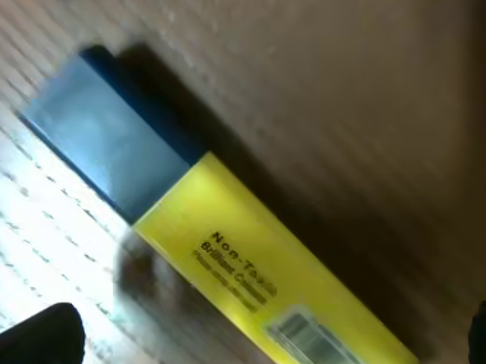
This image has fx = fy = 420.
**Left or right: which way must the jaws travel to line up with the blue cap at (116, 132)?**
Left.

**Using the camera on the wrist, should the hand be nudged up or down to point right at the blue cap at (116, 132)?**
Up.

